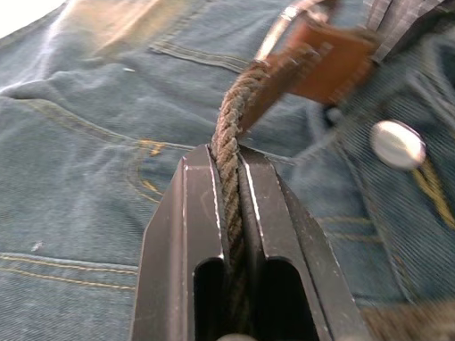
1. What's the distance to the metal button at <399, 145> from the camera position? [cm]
11.5 centimetres
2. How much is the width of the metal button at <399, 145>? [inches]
0.6 inches
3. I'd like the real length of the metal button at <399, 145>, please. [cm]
2.1 centimetres
